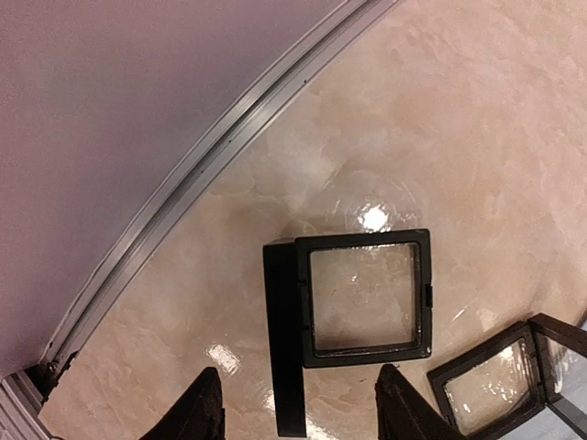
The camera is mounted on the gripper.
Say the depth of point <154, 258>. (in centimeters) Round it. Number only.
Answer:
18
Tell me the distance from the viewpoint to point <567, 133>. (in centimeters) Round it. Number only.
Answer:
16
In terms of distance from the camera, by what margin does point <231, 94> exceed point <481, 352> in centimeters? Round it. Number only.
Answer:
7
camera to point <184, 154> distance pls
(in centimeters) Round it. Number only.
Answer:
23
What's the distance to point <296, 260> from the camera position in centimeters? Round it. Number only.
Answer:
17
